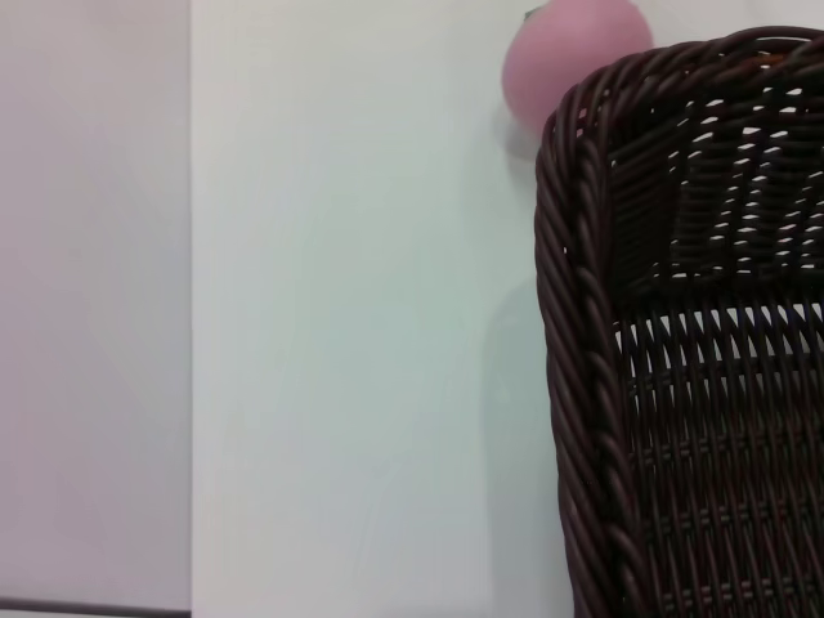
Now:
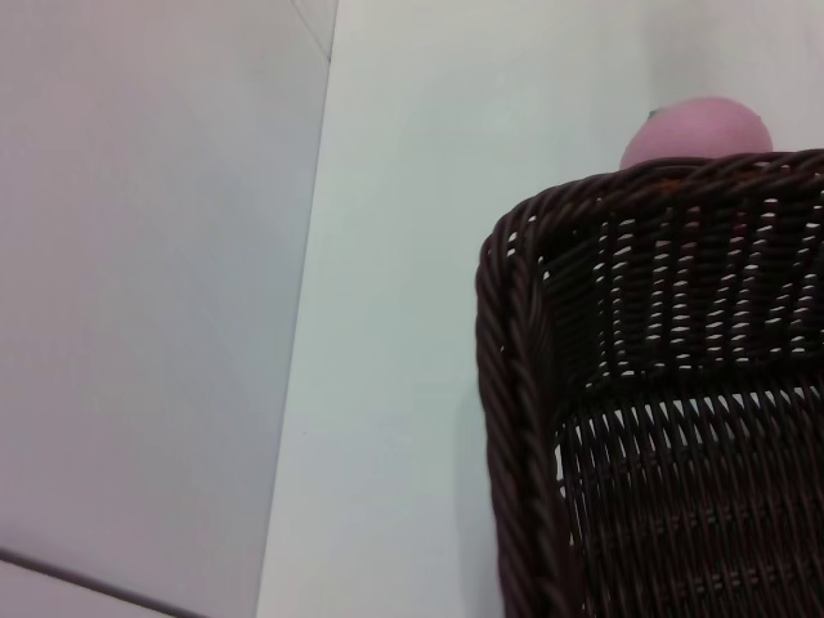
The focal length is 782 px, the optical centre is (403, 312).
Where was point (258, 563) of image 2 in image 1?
[184, 541]
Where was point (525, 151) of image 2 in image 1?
[404, 70]
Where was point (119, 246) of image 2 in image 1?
out of view
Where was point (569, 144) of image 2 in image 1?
[448, 58]
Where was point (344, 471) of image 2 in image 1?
[261, 433]
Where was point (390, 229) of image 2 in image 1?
[274, 173]
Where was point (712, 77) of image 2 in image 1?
out of view
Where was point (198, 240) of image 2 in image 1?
[58, 215]
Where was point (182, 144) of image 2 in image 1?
[20, 111]
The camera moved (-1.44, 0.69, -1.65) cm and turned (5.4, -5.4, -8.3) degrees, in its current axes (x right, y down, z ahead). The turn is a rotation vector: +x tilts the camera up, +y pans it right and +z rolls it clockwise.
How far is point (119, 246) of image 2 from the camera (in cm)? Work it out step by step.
Match in image 1: out of view, so can't triangulate
Depth by eye ≈ 33.2 cm
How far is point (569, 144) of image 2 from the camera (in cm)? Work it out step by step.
Match in image 1: (448, 58)
Lens distortion: small
With the camera's turn undone = (448, 58) rotated by (-5.4, 5.4, 8.3) degrees = (551, 149)
Parallax in x = 551 − 569 = -18 px
Pixels from centre = 551 − 403 = 148 px
Depth = (focal length × move right − pixels from centre × move ahead) / parallax = (782 × (-1.44) − 148 × (-1.65)) / (-18) = (-1126.08 − (-244.2)) / (-18) = -881.88 / (-18) = 49.0 cm
